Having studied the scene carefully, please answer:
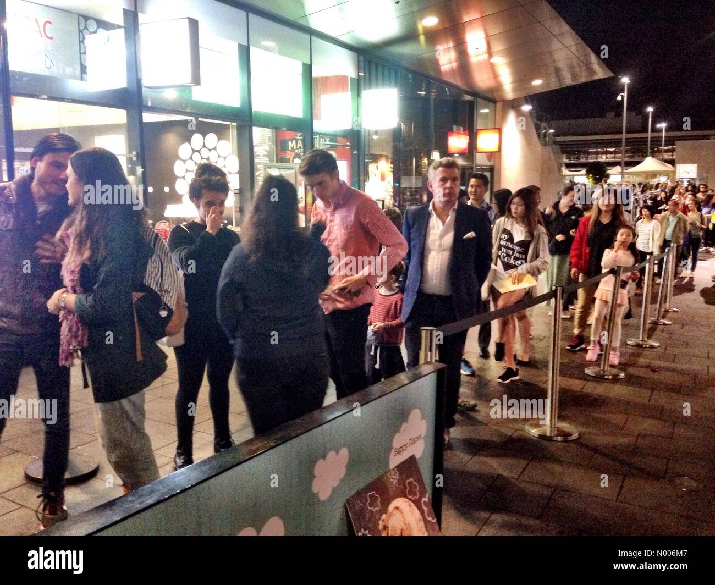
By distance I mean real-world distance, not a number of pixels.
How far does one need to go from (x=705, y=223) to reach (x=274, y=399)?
840 inches

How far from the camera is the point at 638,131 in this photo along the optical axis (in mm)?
74500

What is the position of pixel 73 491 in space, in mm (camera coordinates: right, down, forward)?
(-1860, 1305, 3861)

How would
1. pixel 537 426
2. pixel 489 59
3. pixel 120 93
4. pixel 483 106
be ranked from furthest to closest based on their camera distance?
1. pixel 483 106
2. pixel 489 59
3. pixel 120 93
4. pixel 537 426

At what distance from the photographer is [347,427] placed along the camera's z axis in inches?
82.3

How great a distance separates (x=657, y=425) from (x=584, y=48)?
1148cm

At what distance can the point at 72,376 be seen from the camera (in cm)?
654

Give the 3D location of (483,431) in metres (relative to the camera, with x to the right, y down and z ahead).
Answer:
(1.04, 1.15, 4.86)

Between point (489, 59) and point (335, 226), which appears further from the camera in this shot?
point (489, 59)

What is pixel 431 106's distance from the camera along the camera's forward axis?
16219 millimetres

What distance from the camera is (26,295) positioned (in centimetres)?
318

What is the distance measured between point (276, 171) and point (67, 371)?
7.72 meters

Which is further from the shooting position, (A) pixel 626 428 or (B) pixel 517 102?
(B) pixel 517 102

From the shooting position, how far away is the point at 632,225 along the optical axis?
24.9 ft

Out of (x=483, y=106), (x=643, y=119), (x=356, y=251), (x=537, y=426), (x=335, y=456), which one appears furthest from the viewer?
(x=643, y=119)

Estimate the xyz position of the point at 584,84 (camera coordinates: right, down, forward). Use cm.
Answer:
(1063, -970, 2756)

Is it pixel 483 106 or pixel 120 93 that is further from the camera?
pixel 483 106

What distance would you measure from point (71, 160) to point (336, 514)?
6.48 feet

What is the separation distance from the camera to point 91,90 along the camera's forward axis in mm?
7434

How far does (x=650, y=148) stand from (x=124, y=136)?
262 feet

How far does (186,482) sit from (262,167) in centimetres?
946

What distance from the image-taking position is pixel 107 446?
2830mm

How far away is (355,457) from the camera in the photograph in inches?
84.8
